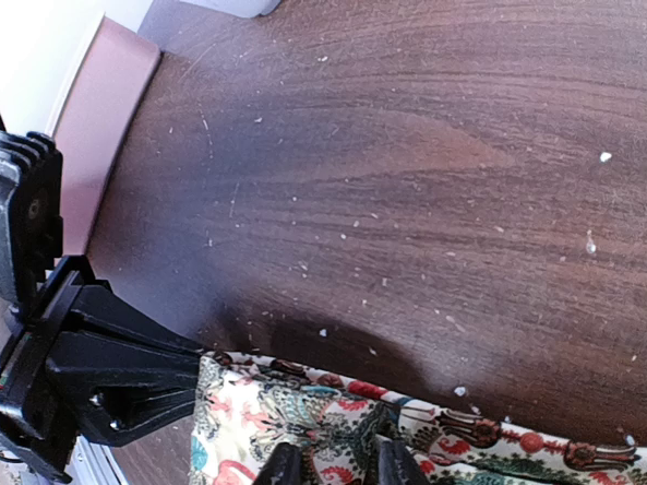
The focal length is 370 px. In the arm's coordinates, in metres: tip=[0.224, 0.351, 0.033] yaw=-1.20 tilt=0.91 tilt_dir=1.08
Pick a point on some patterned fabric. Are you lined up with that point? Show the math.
Patterned fabric: at (499, 472)
Where the gripper would land if it went straight down: (339, 459)
Gap right in the image ≈ 0.040 m
Gap up in the image ≈ -0.004 m
Image right, in the arm's axes = (cos(yaw), sin(yaw)) = (cos(-1.20), sin(-1.20)) = (0.362, -0.932)
Image up, in the arm's axes = (-sin(yaw), cos(yaw)) = (0.932, 0.362)
Move = gap right * image right + gap up * image up = 0.040 * (0.362, -0.932) + (-0.004) * (0.932, 0.362) = (0.011, -0.039) m
New position = tip + move = (0.224, 0.351) + (0.011, -0.039) = (0.235, 0.312) m
Length of the move = sqrt(0.011^2 + (-0.039)^2) = 0.041 m
Lined up (within 0.02 m)? 0.041 >= 0.02, so no
